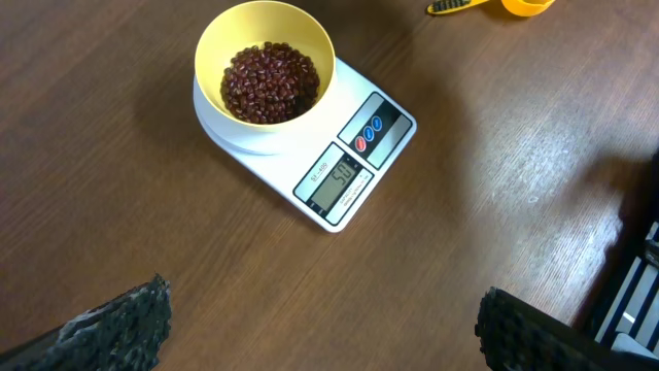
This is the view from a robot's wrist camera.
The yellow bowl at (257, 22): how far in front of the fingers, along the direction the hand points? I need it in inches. Close to 11.0 inches.
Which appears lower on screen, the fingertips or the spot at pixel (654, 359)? In the frame, the spot at pixel (654, 359) appears lower than the fingertips.
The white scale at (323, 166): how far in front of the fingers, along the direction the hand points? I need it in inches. Close to 9.4 inches.
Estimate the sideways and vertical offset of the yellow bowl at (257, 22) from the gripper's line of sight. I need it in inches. It needs 2.7 inches to the left and 2.9 inches up.
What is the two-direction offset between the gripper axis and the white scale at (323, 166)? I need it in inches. The in-plane displacement from the gripper axis to the white scale at (323, 166) amounts to 0.2 inches to the left and 2.3 inches down.
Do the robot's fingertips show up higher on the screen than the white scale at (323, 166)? No.
